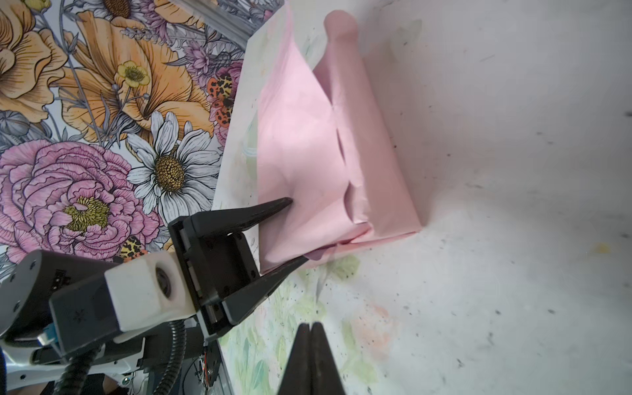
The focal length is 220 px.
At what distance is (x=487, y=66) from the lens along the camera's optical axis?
155 millimetres

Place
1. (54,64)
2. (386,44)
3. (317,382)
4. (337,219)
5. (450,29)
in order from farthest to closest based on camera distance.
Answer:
(54,64)
(386,44)
(450,29)
(337,219)
(317,382)

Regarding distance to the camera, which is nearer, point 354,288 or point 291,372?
point 291,372

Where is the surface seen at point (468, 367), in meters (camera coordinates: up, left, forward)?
(-0.093, -0.100, 0.140)

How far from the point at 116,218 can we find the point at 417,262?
0.796 metres

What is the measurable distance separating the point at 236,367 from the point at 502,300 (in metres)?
0.432

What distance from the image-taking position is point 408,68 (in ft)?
0.675

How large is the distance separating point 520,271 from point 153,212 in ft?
2.713

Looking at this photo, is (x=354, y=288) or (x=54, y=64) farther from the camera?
(x=54, y=64)

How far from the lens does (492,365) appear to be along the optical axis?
0.131m

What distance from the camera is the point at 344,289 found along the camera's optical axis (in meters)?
0.228

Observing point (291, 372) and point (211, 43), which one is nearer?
point (291, 372)

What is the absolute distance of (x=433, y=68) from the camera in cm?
18.6

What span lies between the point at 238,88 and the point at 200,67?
0.128 m

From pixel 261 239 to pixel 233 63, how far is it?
70.6cm

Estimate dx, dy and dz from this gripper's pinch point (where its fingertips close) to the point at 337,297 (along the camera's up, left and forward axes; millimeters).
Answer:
(-36, -30, 140)

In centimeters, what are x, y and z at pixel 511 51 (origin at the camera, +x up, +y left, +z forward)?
(9.8, -13.2, 14.5)

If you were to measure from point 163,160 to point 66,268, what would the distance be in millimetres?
598

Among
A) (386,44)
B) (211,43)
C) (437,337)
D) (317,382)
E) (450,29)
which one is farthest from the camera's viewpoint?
(211,43)

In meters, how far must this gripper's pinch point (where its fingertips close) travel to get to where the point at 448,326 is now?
0.114

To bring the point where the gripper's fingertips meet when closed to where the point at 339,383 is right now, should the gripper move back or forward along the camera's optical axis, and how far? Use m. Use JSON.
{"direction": "back", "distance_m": 0.033}

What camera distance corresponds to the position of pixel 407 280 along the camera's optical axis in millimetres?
178

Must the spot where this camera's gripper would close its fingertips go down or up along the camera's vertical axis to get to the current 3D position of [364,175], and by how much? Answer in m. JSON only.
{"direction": "up", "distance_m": 0.069}

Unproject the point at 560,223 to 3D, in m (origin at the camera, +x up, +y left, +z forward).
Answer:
(-0.007, -0.134, 0.118)

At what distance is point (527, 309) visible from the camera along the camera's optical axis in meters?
0.123

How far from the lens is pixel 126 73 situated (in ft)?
1.904

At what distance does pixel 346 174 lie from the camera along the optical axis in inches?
5.43
